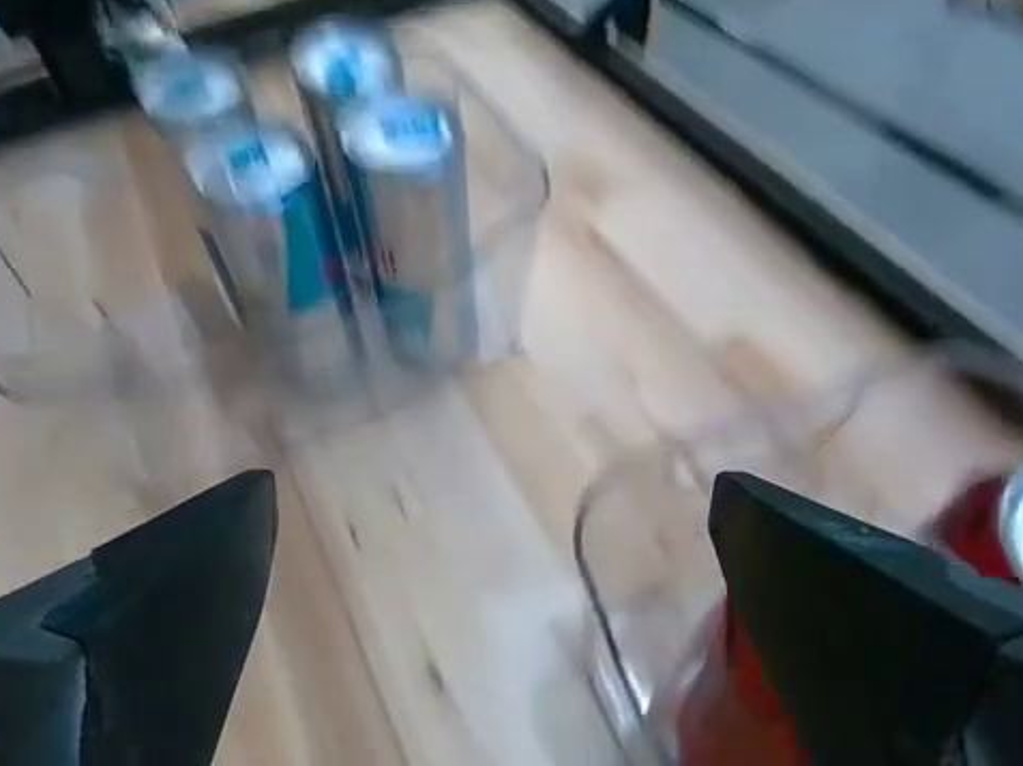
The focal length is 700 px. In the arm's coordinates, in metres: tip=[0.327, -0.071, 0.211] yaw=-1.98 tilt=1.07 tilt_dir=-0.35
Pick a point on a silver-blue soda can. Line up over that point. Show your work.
Silver-blue soda can: pixel (254, 166)
Where the gripper would land: below the picture
Error right in the picture ≈ -0.092 m
Error up in the picture ≈ 0.205 m
Picture right, in the arm's axes = (cos(yaw), sin(yaw)) = (cos(-1.98), sin(-1.98)) = (-0.398, -0.917)
Picture up, in the arm's axes = (-sin(yaw), cos(yaw)) = (0.917, -0.398)
Move = error right × picture right + error up × picture up = -0.092 × (-0.398, -0.917) + 0.205 × (0.917, -0.398) = (0.225, 0.003) m
Target = tip + move = (0.327, -0.071) + (0.225, 0.003) = (0.552, -0.068) m
Distance to move = √(0.225² + 0.003²) = 0.225 m
Already lined up (within 0.02 m)? 0.225 ≥ 0.02, so no
